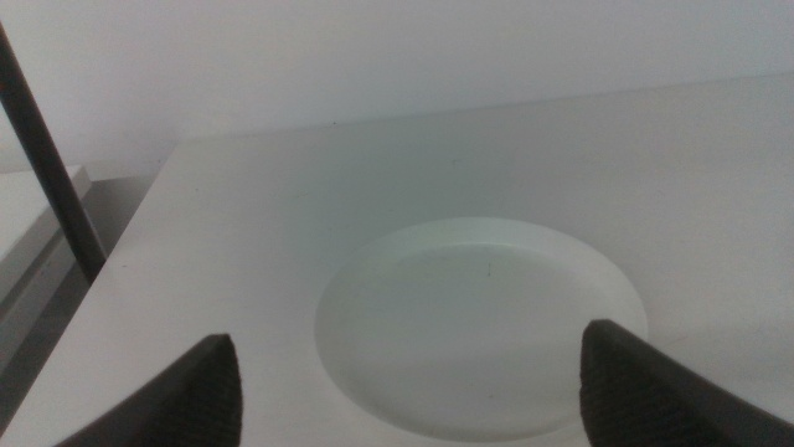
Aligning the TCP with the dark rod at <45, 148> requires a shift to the left.
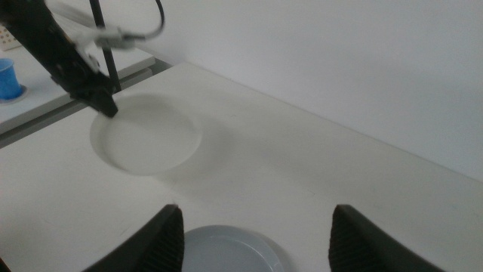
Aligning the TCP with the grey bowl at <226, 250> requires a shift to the left.
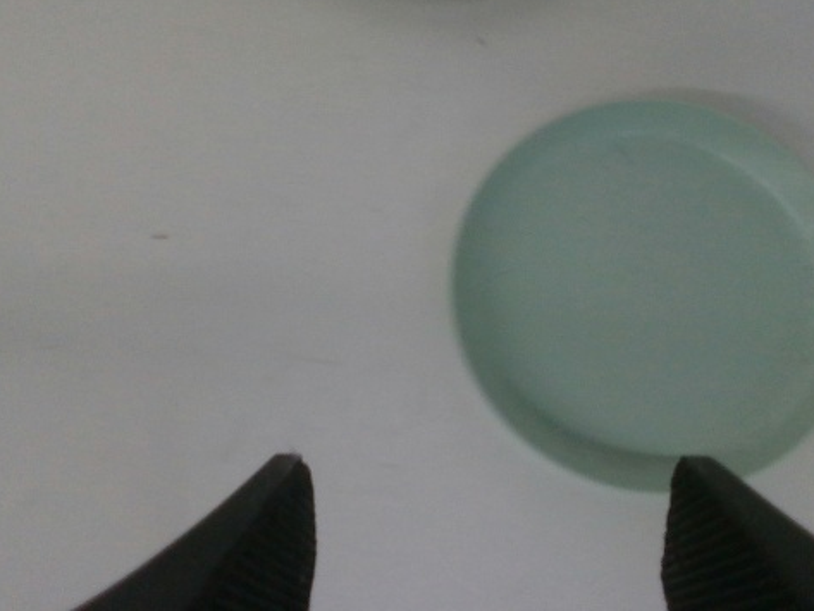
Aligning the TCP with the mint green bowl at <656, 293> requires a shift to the right.
